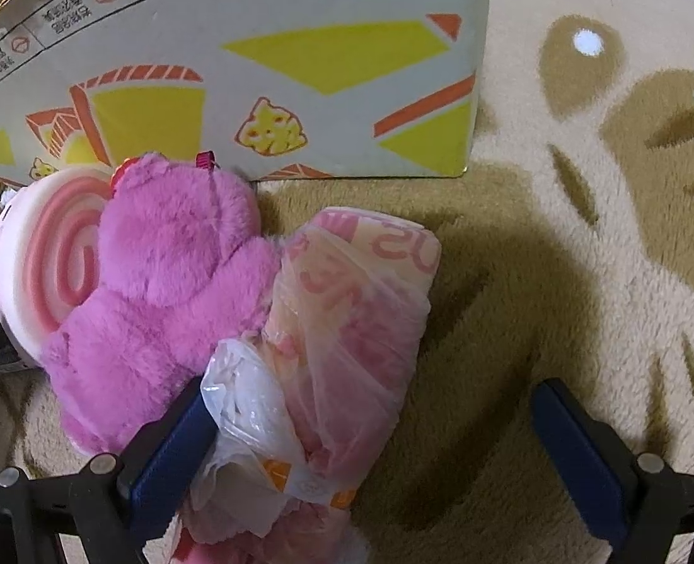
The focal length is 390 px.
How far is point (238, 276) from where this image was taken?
0.336ft

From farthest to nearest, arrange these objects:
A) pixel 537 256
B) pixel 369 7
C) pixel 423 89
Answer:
pixel 537 256 → pixel 423 89 → pixel 369 7

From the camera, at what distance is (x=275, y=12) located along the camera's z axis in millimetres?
70

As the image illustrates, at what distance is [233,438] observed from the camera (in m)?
0.10

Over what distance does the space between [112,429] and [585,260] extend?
15.7cm

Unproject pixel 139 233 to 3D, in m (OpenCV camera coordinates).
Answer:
(-0.057, -0.013, 0.095)

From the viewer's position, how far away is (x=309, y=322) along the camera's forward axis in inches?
3.84

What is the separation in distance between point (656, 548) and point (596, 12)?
0.26m

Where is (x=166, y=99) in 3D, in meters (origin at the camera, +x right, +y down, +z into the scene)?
(-0.055, -0.054, 0.098)

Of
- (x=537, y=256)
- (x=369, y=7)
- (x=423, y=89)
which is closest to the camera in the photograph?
(x=369, y=7)

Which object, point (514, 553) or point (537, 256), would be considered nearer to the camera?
point (514, 553)

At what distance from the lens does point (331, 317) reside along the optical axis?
0.322ft

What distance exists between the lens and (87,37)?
7.1cm

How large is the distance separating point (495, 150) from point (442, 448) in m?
0.11

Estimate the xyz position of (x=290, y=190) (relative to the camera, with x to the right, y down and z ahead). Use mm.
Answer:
(-21, -34, 142)

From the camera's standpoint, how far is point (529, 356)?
107 millimetres

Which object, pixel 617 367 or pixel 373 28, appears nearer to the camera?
pixel 373 28

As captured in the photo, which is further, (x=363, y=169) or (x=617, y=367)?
(x=363, y=169)

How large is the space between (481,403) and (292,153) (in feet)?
0.33

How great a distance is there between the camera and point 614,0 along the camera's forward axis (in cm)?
16.1

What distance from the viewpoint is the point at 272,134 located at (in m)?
0.12

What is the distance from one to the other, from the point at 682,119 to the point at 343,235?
0.17 metres

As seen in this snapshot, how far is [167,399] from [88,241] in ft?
0.24
